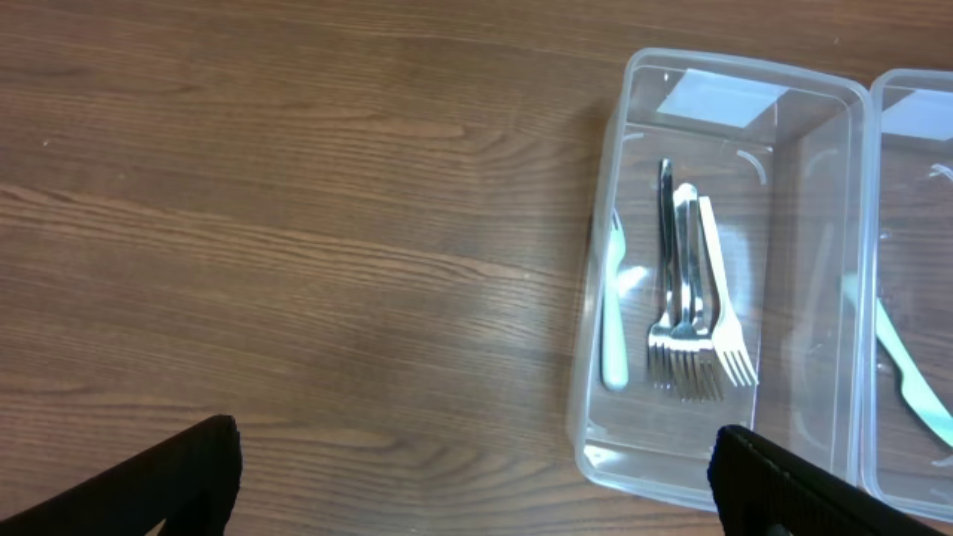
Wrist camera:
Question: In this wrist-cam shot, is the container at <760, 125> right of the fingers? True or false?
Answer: true

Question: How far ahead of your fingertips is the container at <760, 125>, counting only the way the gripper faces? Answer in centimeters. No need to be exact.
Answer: 36 centimeters

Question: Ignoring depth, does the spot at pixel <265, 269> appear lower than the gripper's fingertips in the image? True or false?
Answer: false

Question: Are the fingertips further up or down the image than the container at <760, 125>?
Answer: down

